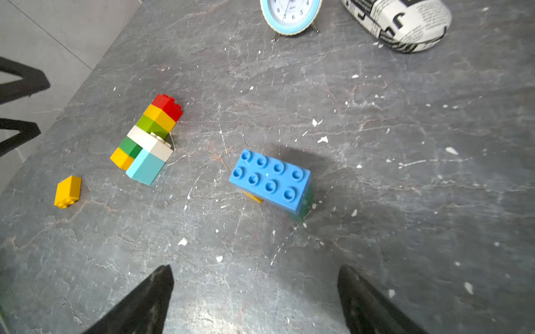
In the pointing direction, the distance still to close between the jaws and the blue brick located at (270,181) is 6.7 centimeters.
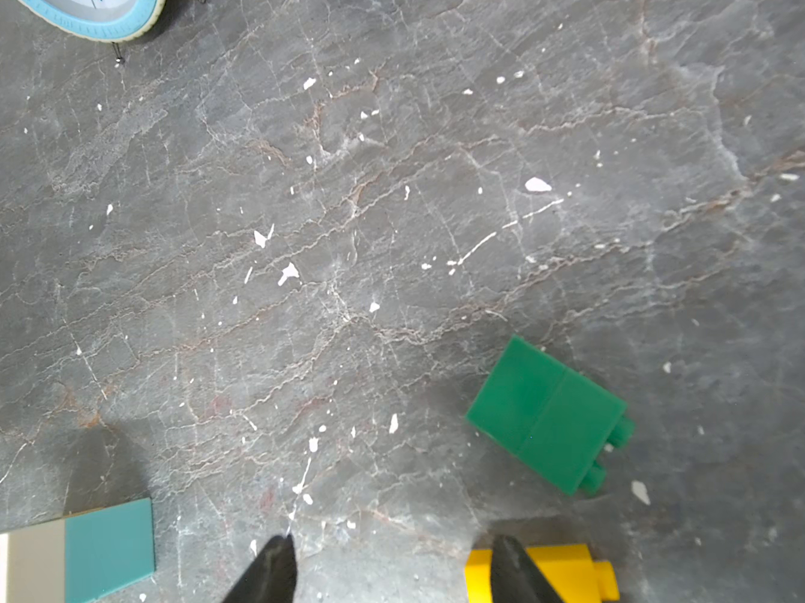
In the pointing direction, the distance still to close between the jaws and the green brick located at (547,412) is 4.0 centimeters.
